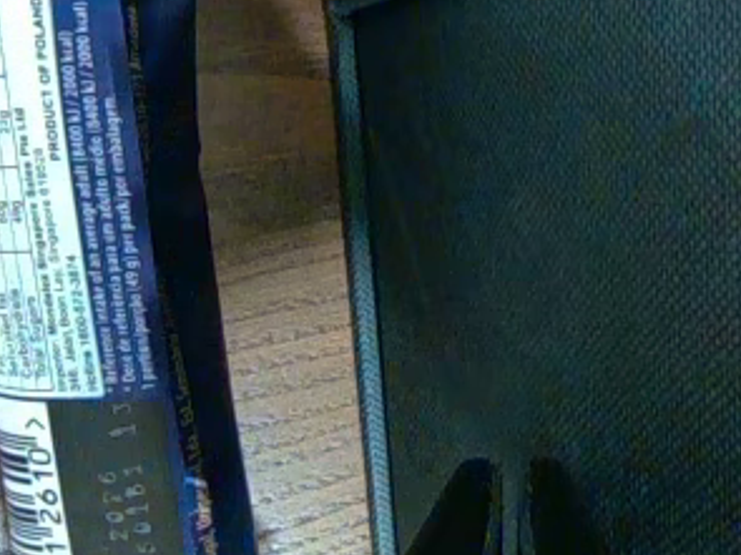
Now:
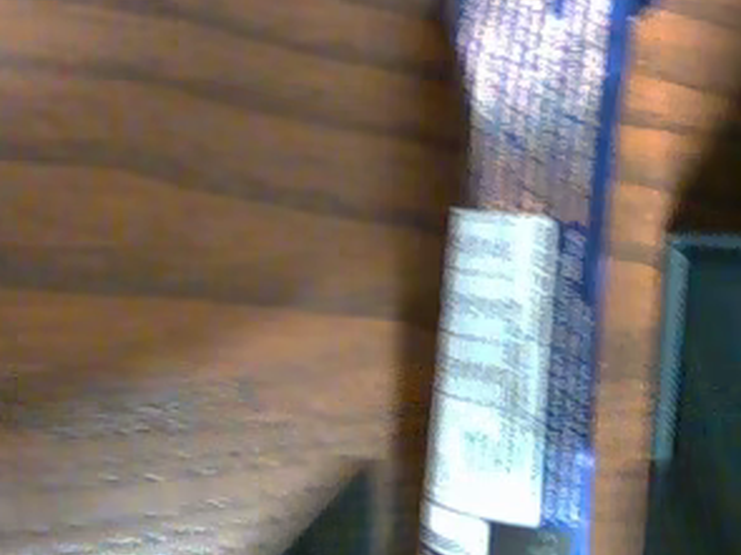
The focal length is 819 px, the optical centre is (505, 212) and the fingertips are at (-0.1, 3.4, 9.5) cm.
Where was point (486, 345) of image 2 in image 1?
out of view
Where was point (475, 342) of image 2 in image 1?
out of view
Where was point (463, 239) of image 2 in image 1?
out of view
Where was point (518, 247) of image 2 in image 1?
[5, 31]
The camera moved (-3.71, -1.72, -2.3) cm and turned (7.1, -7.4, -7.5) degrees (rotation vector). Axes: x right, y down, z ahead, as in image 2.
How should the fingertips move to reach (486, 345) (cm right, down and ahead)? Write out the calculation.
Match in image 1: out of view, so can't triangulate
Estimated depth ≈ 10.9 cm
Right of the camera = (x − centre x) × depth ÷ focal length = (486 − 505) × 10.9 ÷ 819 = -0.3 cm
Down from the camera = (y − centre y) × depth ÷ focal length = (345 − 212) × 10.9 ÷ 819 = 1.8 cm
From the fingertips = (right, down, depth) − fingertips = (-0.3, 1.8, 10.9) − (-0.1, 3.4, 9.5) = (-0.2, -1.6, 1.4) cm
Would the fingertips close on that exact spot? no
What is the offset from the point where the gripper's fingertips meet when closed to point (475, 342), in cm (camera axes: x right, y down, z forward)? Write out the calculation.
Match in image 1: out of view, so can't triangulate
Estimated depth ≈ 11.0 cm
Right of the camera = (x − centre x) × depth ÷ focal length = (475 − 505) × 11.0 ÷ 819 = -0.4 cm
Down from the camera = (y − centre y) × depth ÷ focal length = (342 − 212) × 11.0 ÷ 819 = 1.7 cm
From the fingertips = (right, down, depth) − fingertips = (-0.4, 1.7, 11.0) − (-0.1, 3.4, 9.5) = (-0.3, -1.7, 1.5) cm
Would the fingertips close on that exact spot? no
